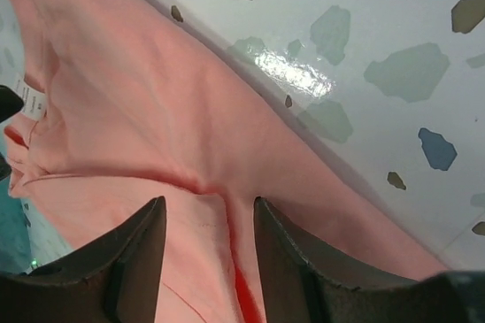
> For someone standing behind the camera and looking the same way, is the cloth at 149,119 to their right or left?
Left.
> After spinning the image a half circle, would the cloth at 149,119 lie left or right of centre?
Right.
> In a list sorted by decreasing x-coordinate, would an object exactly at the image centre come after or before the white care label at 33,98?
Before.
